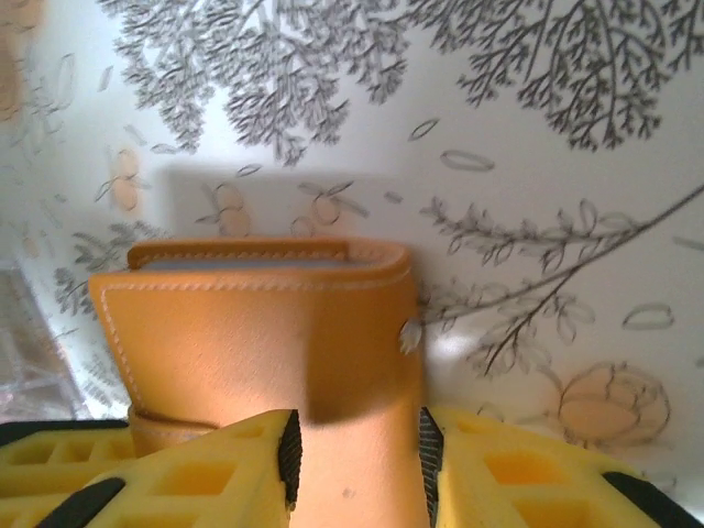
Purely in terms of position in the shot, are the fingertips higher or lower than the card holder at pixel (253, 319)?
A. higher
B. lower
B
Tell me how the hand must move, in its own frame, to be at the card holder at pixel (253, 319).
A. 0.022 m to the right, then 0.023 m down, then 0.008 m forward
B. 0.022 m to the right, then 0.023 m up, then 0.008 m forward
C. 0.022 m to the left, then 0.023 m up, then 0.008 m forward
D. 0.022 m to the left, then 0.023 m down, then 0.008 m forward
C
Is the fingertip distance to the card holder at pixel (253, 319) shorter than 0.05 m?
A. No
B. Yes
B
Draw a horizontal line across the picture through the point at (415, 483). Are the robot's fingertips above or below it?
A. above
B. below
A
